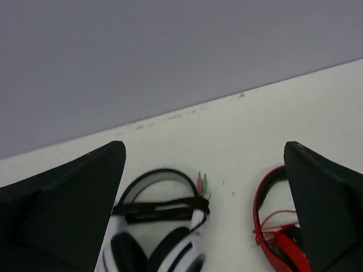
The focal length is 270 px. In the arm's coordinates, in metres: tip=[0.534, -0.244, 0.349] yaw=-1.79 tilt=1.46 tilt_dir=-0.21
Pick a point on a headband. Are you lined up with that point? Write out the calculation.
Headband: pixel (170, 174)
Spot straight below the gripper: (224, 239)
Offset right in the picture ≈ -0.093 m
Offset up in the picture ≈ 0.104 m
Picture right, in the arm's axes = (cos(yaw), sin(yaw)) = (cos(-1.79), sin(-1.79)) = (-0.217, -0.976)
Picture up, in the arm's axes = (-sin(yaw), cos(yaw)) = (0.976, -0.217)
Move = offset right × picture right + offset up × picture up = -0.093 × (-0.217, -0.976) + 0.104 × (0.976, -0.217) = (0.122, 0.068) m
Target = tip + move = (0.534, -0.244) + (0.122, 0.068) = (0.656, -0.176) m
Length of the move = √(0.122² + 0.068²) = 0.140 m
Lined up (within 0.02 m)? 0.140 ≥ 0.02, so no
